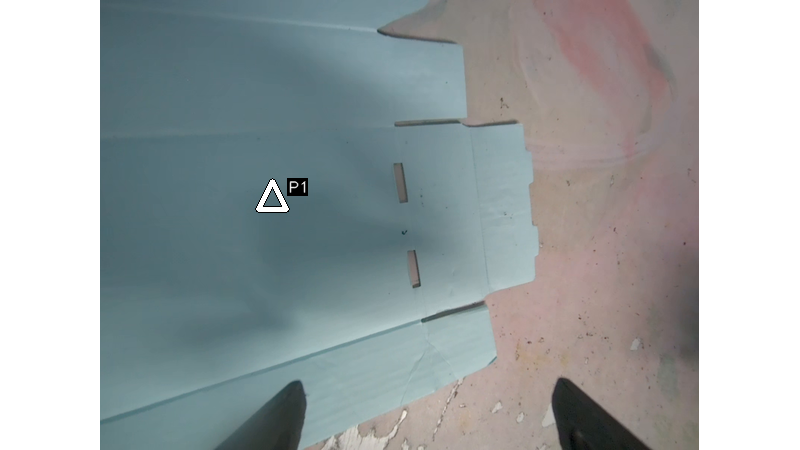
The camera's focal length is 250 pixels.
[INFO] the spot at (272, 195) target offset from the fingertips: left 0.072 meters / up 0.054 meters / forward 0.056 meters
